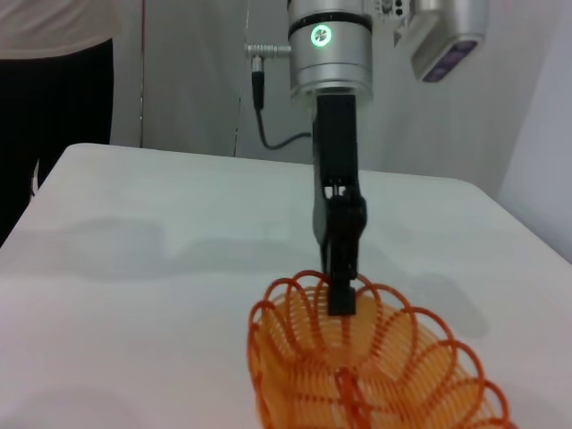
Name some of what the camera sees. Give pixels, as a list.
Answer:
- basket (375, 366)

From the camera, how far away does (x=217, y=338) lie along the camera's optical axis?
0.405 m

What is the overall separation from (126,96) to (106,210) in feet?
2.933

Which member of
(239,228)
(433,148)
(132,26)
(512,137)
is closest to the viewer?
(239,228)

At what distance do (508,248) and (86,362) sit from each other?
0.479 meters

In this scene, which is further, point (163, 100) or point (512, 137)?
point (163, 100)

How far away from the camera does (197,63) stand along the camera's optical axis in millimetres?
1322

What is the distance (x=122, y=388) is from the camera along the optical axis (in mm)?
350

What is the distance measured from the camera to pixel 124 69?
1340 mm

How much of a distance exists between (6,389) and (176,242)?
21.5 centimetres

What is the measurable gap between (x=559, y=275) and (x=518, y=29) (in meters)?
0.375

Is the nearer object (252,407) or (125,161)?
(252,407)

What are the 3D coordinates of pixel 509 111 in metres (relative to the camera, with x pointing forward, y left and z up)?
(0.786, -0.313, 0.151)

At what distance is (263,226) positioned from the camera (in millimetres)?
580

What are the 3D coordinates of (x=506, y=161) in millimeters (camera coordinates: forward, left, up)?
(787, -309, 79)

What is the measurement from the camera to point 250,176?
2.291 ft

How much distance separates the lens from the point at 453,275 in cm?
55.5

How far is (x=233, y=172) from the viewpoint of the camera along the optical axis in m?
0.699
